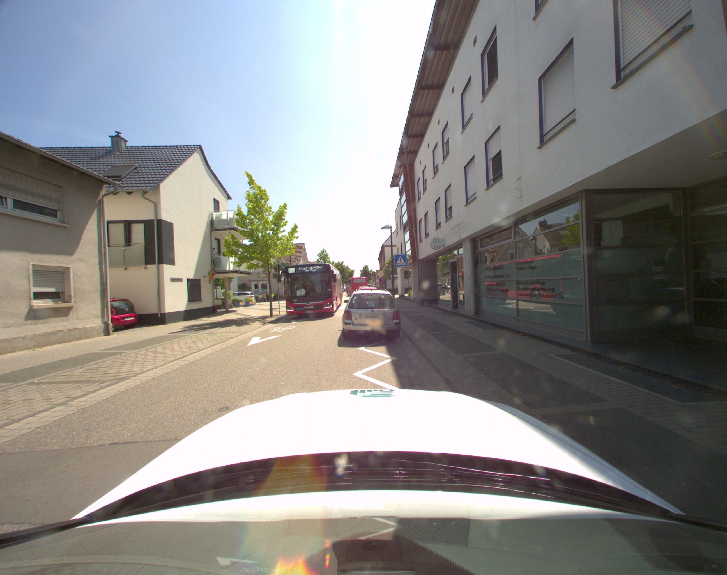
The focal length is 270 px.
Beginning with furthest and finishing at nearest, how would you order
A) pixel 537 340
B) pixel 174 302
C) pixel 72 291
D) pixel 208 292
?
pixel 208 292, pixel 174 302, pixel 72 291, pixel 537 340

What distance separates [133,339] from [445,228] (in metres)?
13.2

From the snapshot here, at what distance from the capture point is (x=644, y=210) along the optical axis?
6.47 metres

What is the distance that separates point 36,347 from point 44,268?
249cm

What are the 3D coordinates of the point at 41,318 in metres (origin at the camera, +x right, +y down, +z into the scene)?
(-10.26, 1.01, 8.54)

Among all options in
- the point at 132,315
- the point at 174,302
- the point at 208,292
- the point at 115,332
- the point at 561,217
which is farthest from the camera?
the point at 208,292

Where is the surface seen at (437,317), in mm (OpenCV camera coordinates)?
(3052, 1369, 11997)

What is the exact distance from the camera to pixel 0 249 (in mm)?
7648

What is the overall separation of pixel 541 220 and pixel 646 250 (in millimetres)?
2754

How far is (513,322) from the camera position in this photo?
8263 millimetres

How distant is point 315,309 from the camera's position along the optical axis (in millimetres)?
14542

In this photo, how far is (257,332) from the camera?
10.4 metres

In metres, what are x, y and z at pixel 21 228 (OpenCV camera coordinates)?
(-10.38, -1.69, 8.13)

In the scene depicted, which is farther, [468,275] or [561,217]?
[468,275]

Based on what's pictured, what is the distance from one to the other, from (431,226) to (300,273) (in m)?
7.82

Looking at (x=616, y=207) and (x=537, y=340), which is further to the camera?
(x=616, y=207)

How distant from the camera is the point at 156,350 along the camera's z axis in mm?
7720

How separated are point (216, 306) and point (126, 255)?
639 centimetres

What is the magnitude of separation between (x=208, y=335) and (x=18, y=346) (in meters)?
4.80

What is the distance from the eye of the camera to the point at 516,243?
8.09 m

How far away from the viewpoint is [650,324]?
5.68 m

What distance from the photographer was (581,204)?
18.2 ft

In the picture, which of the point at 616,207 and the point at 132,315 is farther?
the point at 132,315
